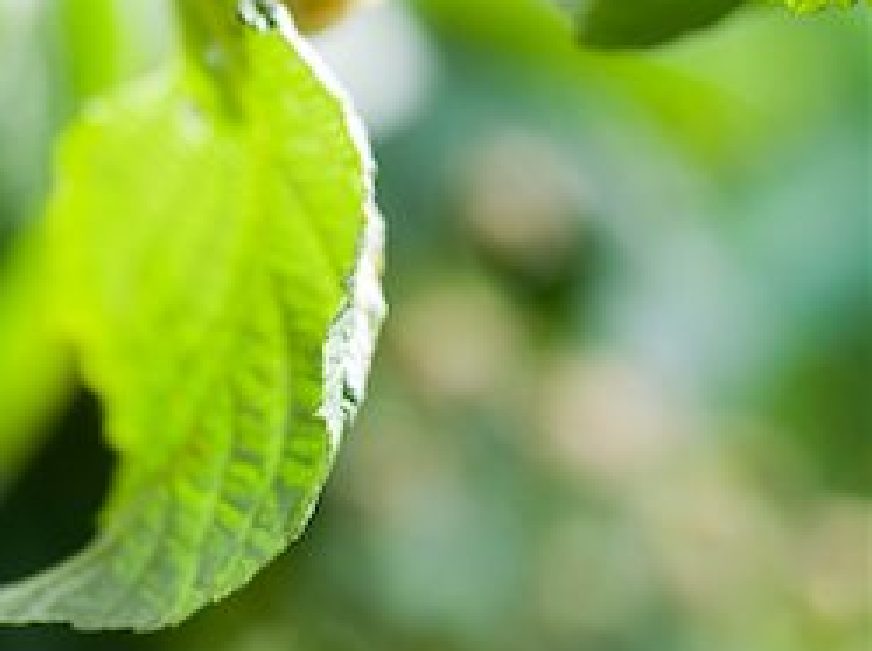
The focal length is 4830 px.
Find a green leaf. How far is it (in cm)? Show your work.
Position in the image: (204, 320)
Endpoints: (148, 628), (267, 26)
Size in pixels = √((267 − 148)² + (628 − 26)²) = 614 px
Real size ≈ 5.4 cm
Distance = focal length × real size ÷ size in pixels = 4830 × 5.4 ÷ 614 = 42.5 cm
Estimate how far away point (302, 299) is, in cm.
41.8
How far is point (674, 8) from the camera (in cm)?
33.3
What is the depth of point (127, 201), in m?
0.488
